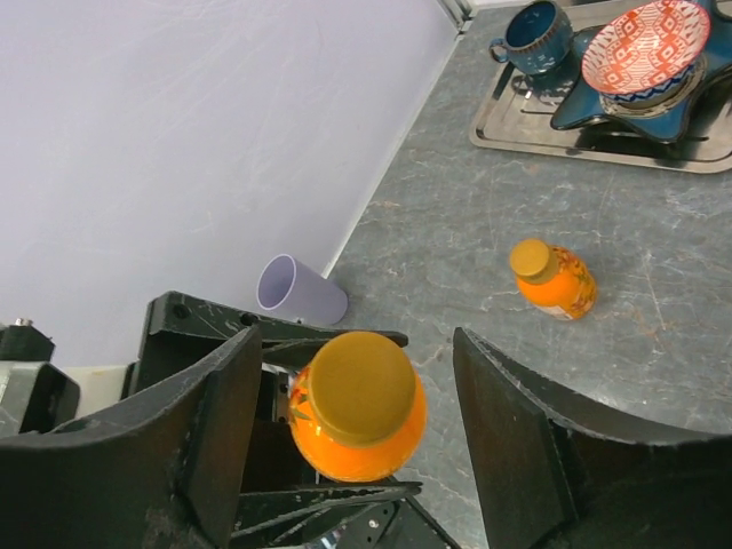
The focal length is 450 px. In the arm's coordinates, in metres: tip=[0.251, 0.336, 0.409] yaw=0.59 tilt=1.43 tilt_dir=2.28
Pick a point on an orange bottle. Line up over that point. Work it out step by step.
Orange bottle: pixel (357, 399)
Spot straight below the gripper: (632, 456)
Gap right in the image ≈ -0.018 m
Gap up in the image ≈ -0.013 m (as if seen from straight overhead; perspective puts the point's pixel above the landing spot)
Image right, in the arm's axes = (cos(yaw), sin(yaw)) = (cos(0.59), sin(0.59)) = (0.831, 0.556)
Image up, in the arm's axes = (-sin(yaw), cos(yaw)) = (-0.556, 0.831)
Move = gap right * image right + gap up * image up = -0.018 * (0.831, 0.556) + (-0.013) * (-0.556, 0.831) = (-0.008, -0.021) m
Target = tip + move = (0.251, 0.336) + (-0.008, -0.021) = (0.243, 0.315) m
Length of the move = sqrt((-0.008)^2 + (-0.021)^2) = 0.022 m
Lined up before moving (within 0.02 m)? 0.022 >= 0.02, so no
